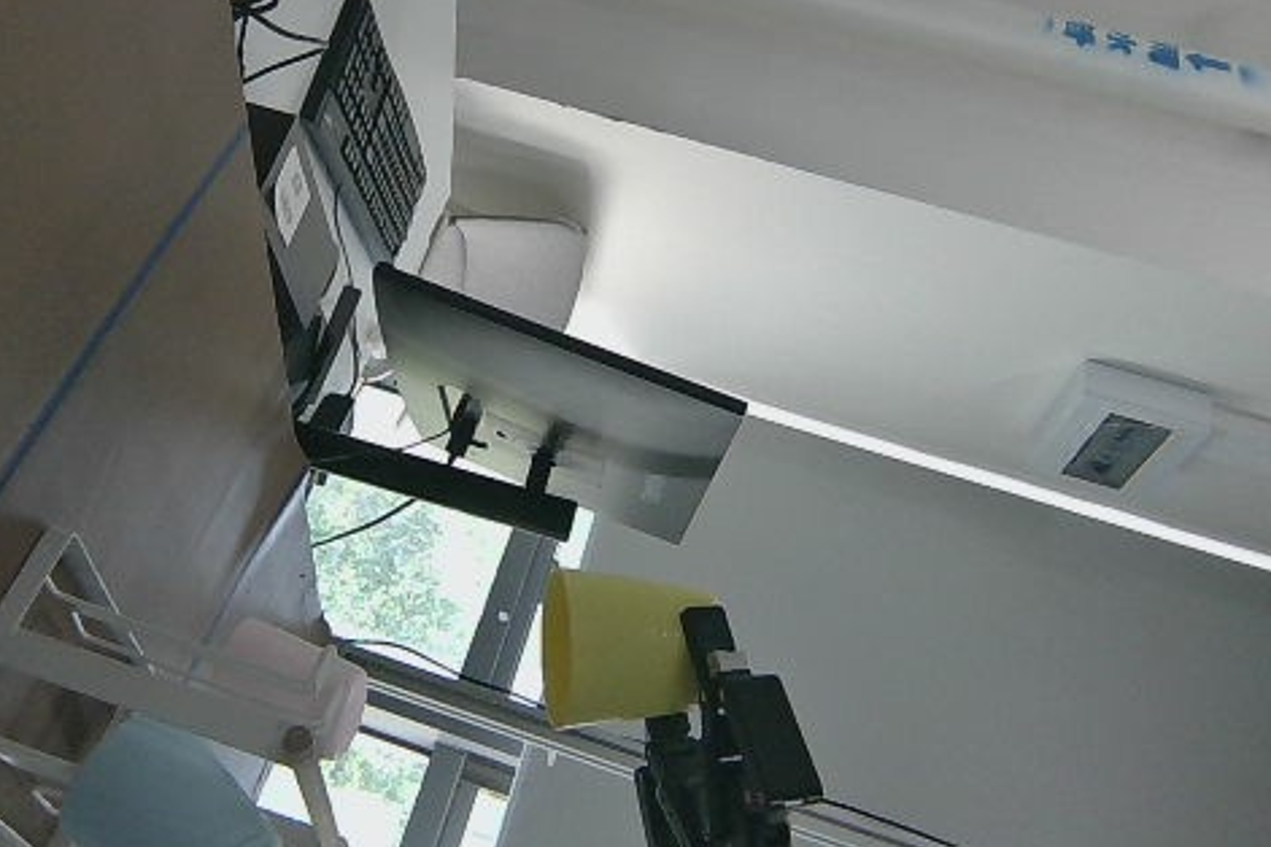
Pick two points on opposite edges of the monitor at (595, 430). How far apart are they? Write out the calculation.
True span ~ 31.6 cm
Edges: (386, 350), (713, 476)
Span in pixels = sqrt((713 - 386)**2 + (476 - 350)**2) = 350 px
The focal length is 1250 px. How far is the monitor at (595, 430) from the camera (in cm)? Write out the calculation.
Depth = focal length * true span / span in pixels = 1250 * 31.6 / 350 = 112.9 cm
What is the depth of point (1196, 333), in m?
2.290
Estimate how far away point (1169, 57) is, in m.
2.282
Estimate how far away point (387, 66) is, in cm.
130.0
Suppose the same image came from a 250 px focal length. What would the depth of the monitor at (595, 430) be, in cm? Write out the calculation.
Depth = focal length * true span / span in pixels = 250 * 31.6 / 350 = 22.6 cm
